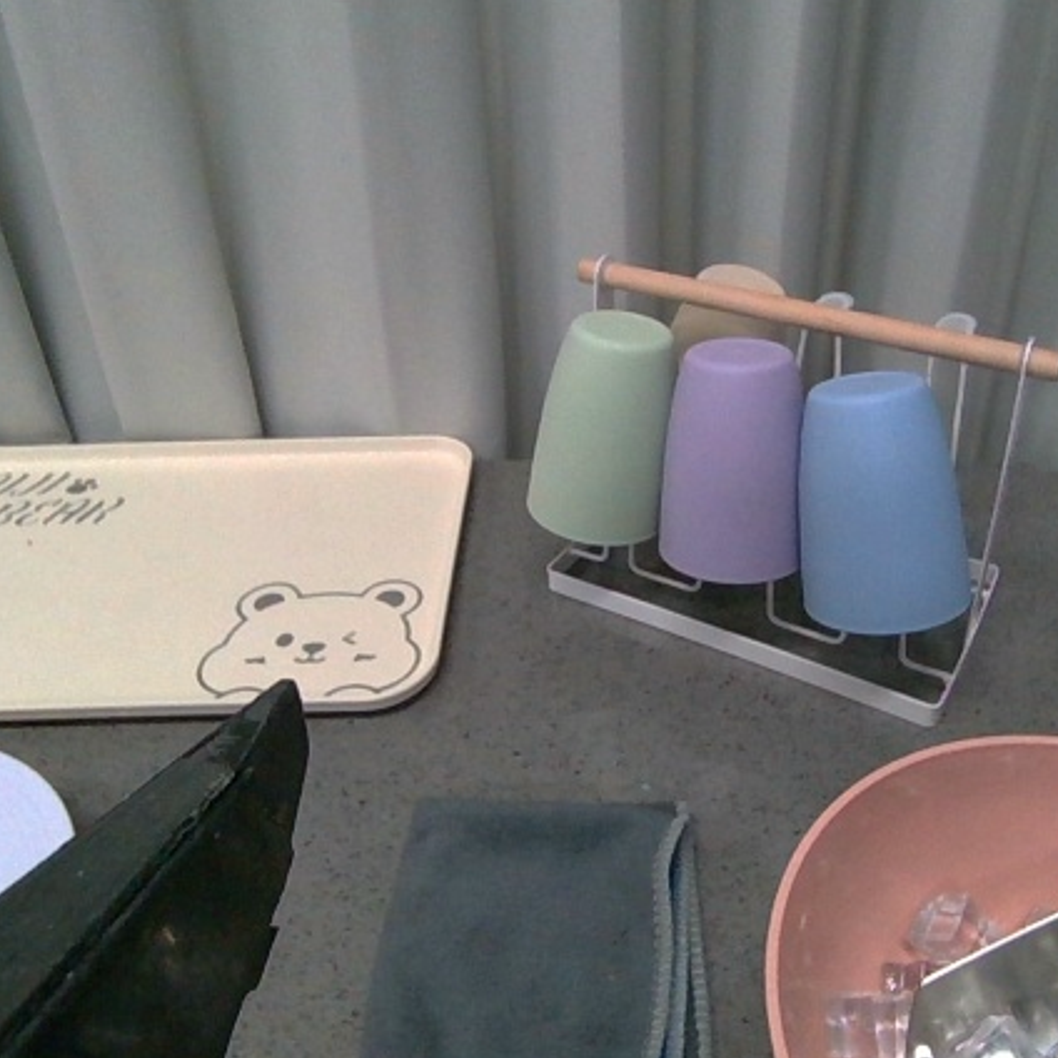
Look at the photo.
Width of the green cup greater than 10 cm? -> no
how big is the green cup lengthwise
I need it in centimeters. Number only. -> 12.0
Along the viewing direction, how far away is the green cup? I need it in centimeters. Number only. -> 48.8
